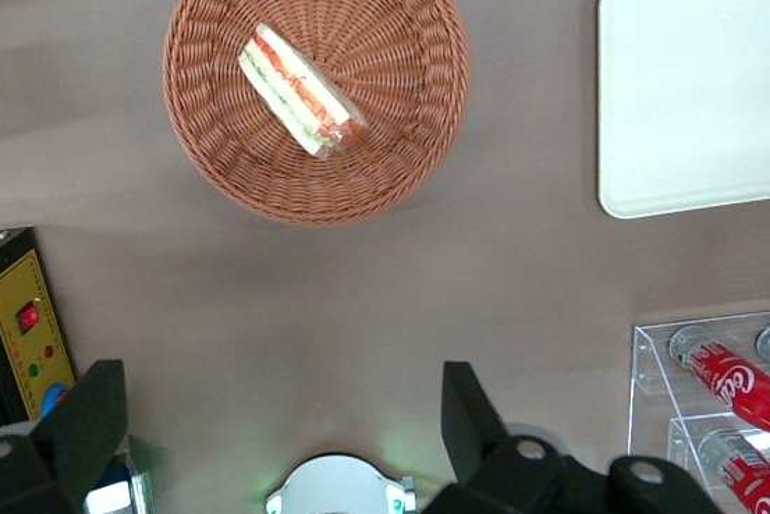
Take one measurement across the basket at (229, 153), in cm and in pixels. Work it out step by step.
Physical span ≈ 28.9 cm
Edge pixels: (163, 68), (468, 68)
Span in the image = 468 - 163 = 305 px
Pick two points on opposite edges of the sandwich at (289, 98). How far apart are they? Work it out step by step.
Physical span ≈ 5.5 cm
Edge pixels: (274, 114), (318, 71)
Span in the image = sqrt((318 - 274)^2 + (114 - 71)^2) = 62 px
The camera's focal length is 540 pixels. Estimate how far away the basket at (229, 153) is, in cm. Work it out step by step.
Distance = focal length * physical span / span in the image = 540 * 28.9 / 305 = 51.2 cm
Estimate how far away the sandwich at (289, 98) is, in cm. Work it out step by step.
Distance = focal length * physical span / span in the image = 540 * 5.5 / 62 = 47.9 cm
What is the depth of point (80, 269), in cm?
63.6
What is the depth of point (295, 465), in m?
0.729
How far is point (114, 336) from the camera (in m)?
0.663
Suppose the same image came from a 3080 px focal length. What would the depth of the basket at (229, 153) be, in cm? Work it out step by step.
Distance = focal length * physical span / span in the image = 3080 * 28.9 / 305 = 291.8 cm
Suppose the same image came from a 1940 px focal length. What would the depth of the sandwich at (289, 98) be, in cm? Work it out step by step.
Distance = focal length * physical span / span in the image = 1940 * 5.5 / 62 = 172.1 cm
